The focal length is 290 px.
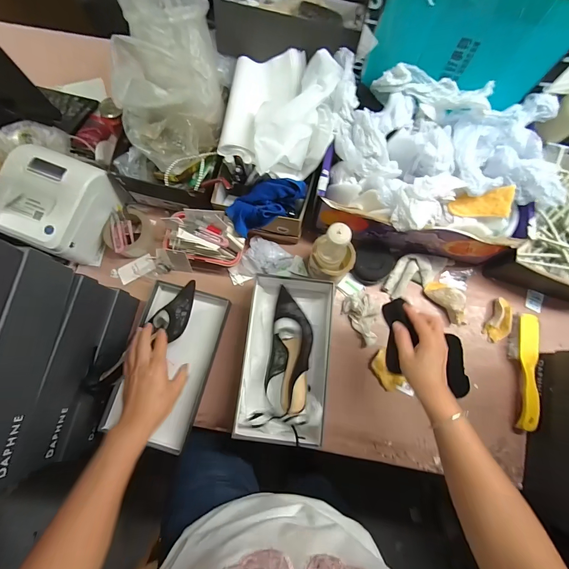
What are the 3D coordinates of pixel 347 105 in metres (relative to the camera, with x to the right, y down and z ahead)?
(0.116, -0.330, 0.542)

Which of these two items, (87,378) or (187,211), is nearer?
(87,378)

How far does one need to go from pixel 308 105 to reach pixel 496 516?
2.104 ft

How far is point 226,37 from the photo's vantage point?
2.045 ft

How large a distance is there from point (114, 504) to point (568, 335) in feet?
2.910

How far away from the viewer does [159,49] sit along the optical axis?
0.489 m

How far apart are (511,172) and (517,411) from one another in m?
0.460

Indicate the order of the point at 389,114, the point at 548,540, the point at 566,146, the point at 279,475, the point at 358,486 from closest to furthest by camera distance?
1. the point at 548,540
2. the point at 389,114
3. the point at 566,146
4. the point at 279,475
5. the point at 358,486

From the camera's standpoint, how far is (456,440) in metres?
0.384

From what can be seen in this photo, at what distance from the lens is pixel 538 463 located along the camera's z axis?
539 mm

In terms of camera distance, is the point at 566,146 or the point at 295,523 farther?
the point at 566,146

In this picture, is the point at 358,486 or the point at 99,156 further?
the point at 358,486

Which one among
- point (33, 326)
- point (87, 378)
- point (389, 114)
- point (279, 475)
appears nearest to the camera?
point (33, 326)

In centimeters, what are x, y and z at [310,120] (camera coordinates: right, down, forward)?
(4.7, -29.7, 52.9)

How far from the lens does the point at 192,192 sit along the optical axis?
23.08 inches

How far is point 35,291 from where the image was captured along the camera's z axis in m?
0.393

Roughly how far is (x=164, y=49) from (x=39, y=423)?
61.8 centimetres

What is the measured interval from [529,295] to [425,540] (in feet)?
3.345

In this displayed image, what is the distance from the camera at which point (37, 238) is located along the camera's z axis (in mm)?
555

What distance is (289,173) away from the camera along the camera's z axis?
23.50 inches

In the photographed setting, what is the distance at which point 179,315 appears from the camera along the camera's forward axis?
0.565 metres

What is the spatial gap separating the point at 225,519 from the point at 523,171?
0.743m

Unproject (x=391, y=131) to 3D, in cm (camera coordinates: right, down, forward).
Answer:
(21.0, -30.1, 57.7)
